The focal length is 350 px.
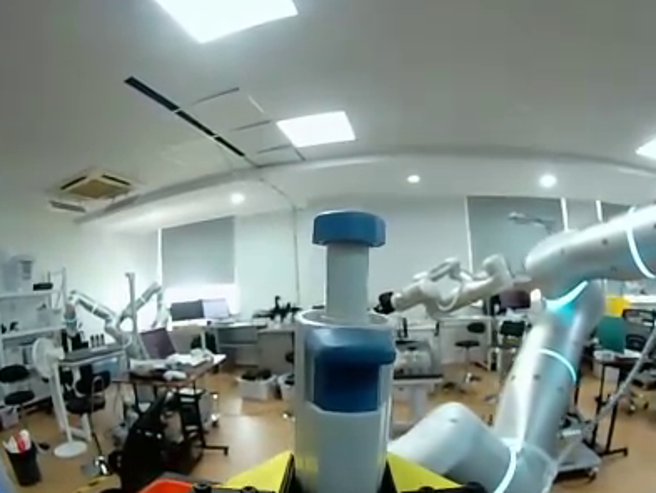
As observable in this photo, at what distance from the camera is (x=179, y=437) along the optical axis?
2.210 m

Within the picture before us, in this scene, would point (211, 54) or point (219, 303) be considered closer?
point (211, 54)

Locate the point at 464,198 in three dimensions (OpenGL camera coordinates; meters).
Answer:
(1.997, 0.784, -4.975)

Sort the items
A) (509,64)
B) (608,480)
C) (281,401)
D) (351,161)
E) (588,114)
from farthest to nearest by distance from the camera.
(351,161) > (281,401) > (588,114) > (509,64) > (608,480)

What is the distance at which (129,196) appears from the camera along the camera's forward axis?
4.183 meters

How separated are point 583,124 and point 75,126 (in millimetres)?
4237

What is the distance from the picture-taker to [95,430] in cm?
244.2

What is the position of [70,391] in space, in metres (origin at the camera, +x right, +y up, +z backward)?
(-2.529, -1.238, -2.562)

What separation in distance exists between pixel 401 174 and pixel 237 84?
7.873 ft

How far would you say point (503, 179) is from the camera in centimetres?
410.5

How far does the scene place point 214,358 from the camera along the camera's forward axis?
7.356 feet

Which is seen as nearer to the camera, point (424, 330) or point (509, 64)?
point (509, 64)

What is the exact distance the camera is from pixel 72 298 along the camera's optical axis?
2.212 m

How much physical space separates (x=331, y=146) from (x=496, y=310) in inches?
121.78

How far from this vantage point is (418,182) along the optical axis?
14.601 ft

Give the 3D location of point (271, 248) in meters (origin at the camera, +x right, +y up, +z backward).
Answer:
(-0.870, -0.013, -5.446)

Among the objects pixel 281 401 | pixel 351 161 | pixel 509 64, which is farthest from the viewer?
pixel 351 161

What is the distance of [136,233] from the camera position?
18.896 feet

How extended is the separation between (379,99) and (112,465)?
9.497 feet

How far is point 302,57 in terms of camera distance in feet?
6.693

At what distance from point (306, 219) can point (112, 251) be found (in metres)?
3.268

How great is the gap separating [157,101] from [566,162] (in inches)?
154.59

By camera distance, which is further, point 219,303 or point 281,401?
point 219,303
